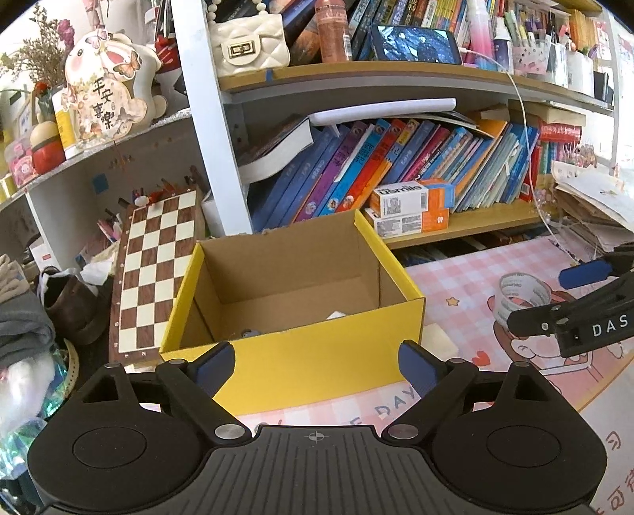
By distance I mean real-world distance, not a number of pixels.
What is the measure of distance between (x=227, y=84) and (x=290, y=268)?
0.284 m

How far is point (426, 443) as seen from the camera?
0.187 ft

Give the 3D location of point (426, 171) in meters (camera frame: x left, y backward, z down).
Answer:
(-0.199, -0.493, -0.186)

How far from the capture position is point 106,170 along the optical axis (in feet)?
1.868

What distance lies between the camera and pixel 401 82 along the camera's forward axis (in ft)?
1.439

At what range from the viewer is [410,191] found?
454 millimetres

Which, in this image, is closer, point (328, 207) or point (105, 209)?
point (328, 207)

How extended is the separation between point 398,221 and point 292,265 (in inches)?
7.52

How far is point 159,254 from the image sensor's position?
15.54 inches

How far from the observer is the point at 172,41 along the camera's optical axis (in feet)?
1.090

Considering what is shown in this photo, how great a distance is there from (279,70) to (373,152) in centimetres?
21.8

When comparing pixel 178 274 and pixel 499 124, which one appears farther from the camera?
pixel 499 124

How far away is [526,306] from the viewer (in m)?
0.362

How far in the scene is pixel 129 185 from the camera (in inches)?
23.76

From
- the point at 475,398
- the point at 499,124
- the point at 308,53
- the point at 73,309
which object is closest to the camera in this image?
the point at 475,398

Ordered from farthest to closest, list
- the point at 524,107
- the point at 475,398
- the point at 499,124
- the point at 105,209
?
the point at 105,209 > the point at 524,107 > the point at 499,124 > the point at 475,398

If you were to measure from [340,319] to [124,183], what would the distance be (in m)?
0.669

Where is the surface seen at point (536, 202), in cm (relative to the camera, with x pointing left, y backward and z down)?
(-49.5, -52.1, -16.1)

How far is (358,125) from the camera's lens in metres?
0.443

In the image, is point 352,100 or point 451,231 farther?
point 352,100

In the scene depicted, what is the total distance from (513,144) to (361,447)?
0.672 m

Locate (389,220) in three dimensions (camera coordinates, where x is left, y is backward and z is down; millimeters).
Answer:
(-118, -473, -87)

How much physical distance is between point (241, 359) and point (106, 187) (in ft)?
2.144
